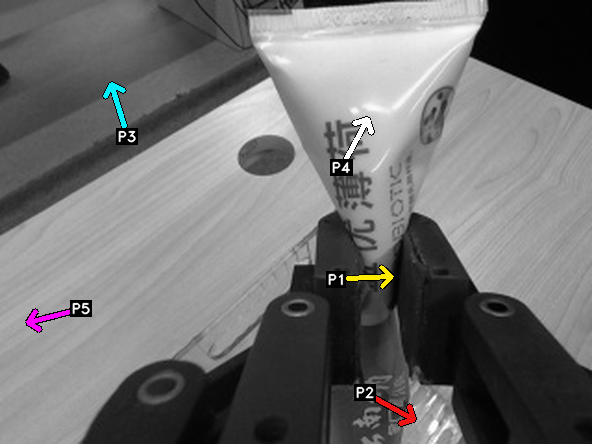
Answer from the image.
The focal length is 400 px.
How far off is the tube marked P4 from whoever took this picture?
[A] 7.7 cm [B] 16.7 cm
[A]
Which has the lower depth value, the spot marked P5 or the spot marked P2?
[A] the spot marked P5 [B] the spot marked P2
[B]
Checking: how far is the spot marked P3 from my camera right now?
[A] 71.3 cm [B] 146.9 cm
[B]
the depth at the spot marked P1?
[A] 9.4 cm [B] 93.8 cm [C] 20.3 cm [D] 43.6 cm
[A]
